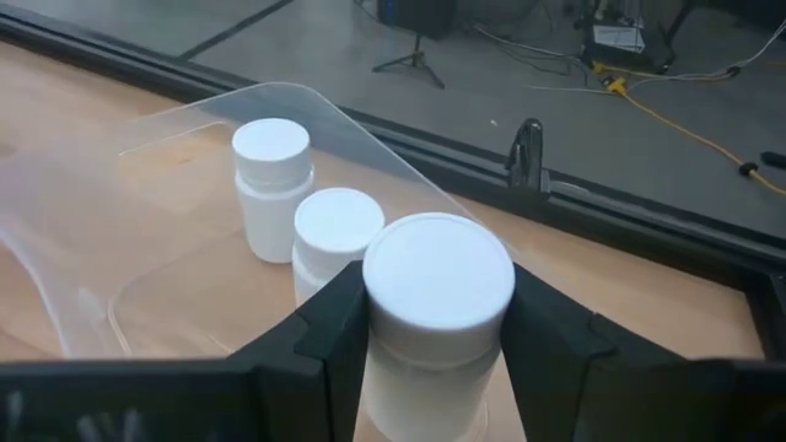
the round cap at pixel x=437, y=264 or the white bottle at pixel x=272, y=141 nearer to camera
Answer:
the round cap
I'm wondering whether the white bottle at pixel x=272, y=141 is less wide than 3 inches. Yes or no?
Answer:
yes
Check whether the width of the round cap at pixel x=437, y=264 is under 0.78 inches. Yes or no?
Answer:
no
